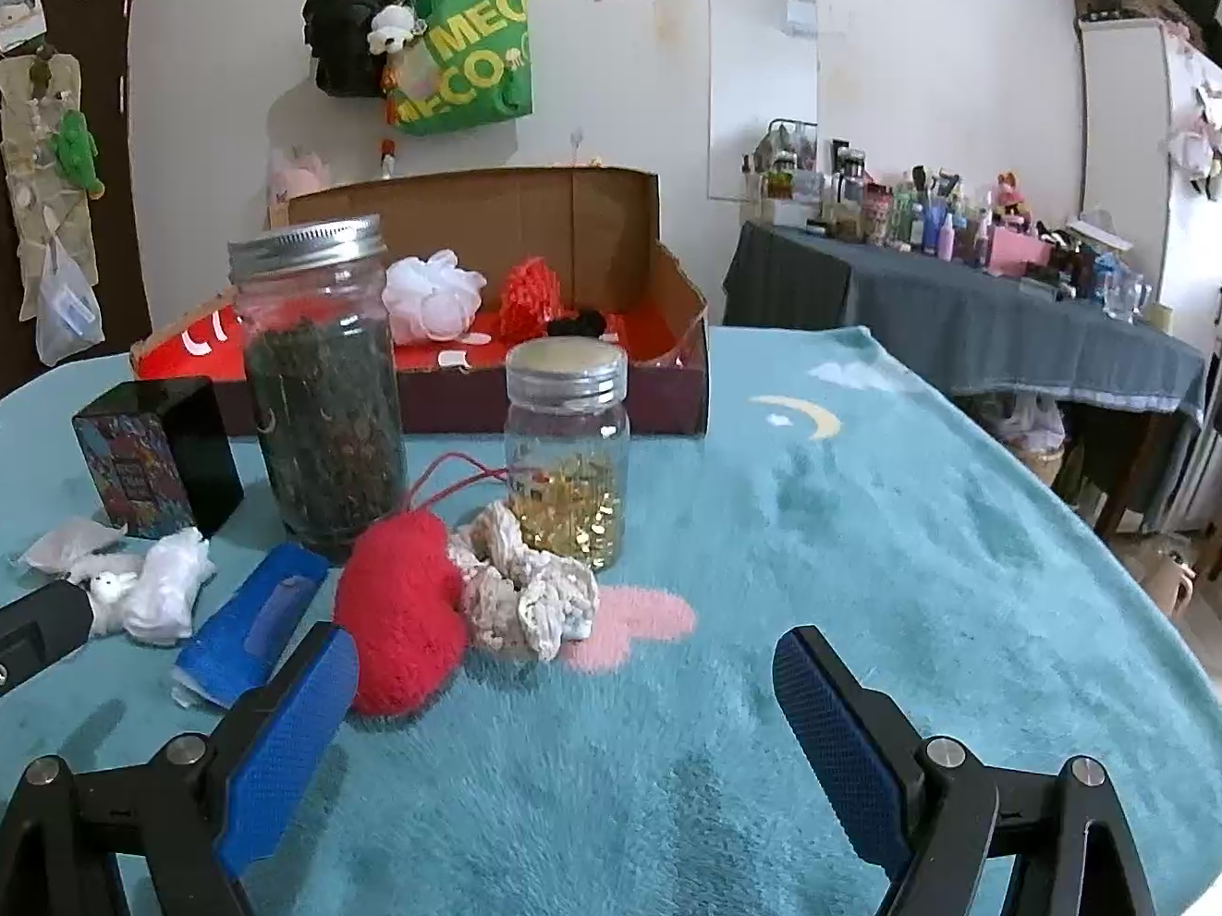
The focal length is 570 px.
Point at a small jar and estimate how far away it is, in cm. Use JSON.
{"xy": [564, 384], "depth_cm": 17.4}
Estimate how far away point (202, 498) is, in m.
0.219
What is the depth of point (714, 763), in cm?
13.4
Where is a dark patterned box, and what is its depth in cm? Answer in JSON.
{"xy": [152, 442], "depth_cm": 19.5}
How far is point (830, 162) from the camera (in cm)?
121.8
